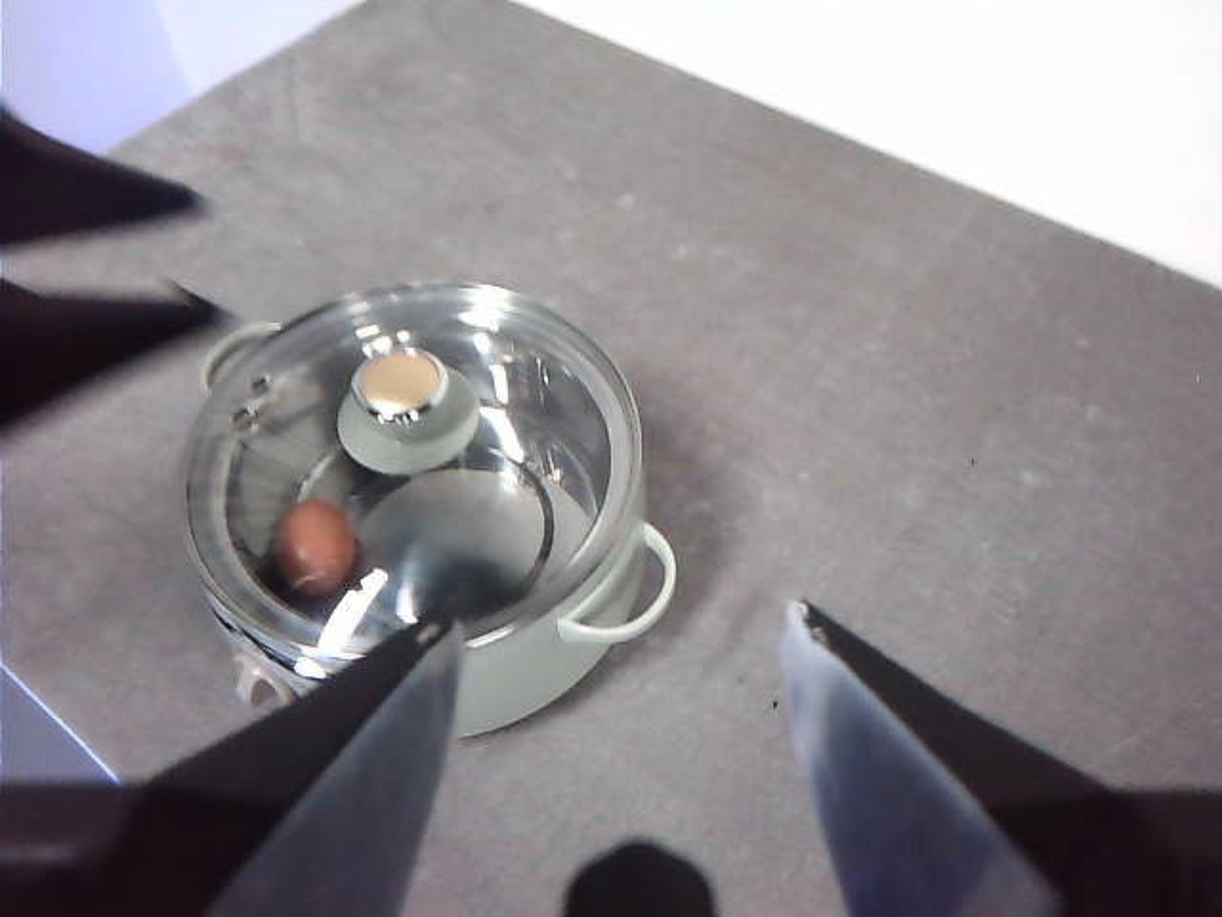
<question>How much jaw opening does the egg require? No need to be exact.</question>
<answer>Approx. 5 centimeters</answer>
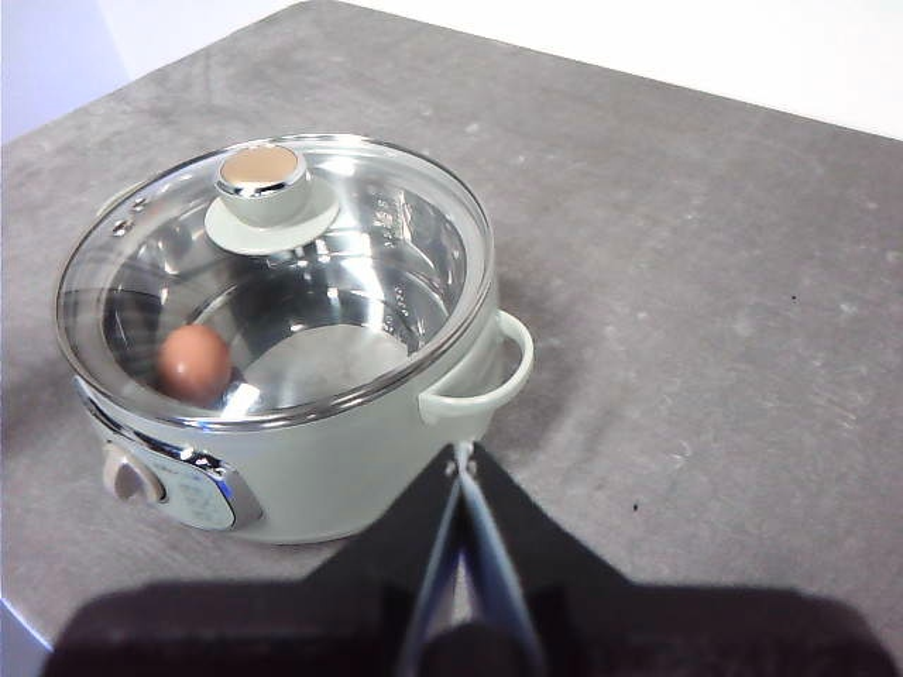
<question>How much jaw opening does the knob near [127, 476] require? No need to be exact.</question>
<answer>Approx. 3 centimeters</answer>
